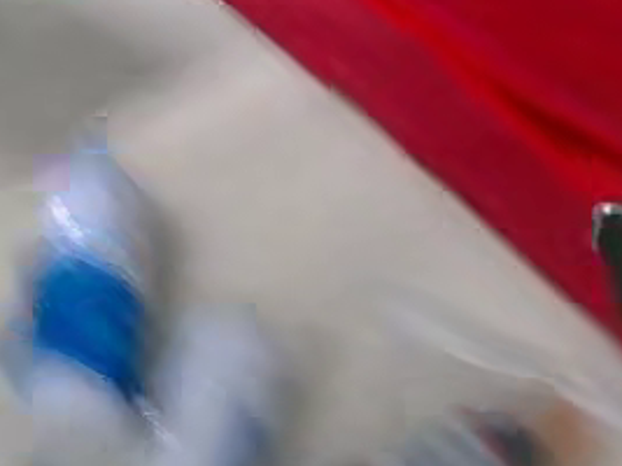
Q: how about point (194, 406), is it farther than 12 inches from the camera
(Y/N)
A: N
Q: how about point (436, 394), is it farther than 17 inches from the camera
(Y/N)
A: N
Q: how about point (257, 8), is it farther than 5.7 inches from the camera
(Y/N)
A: Y
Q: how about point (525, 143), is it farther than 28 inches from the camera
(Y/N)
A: N
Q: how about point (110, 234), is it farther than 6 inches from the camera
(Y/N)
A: Y
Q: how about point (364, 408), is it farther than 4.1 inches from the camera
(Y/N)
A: Y
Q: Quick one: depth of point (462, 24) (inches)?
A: I'd say 13.7 inches.
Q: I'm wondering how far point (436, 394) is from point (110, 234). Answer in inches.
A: I'd say 3.8 inches.
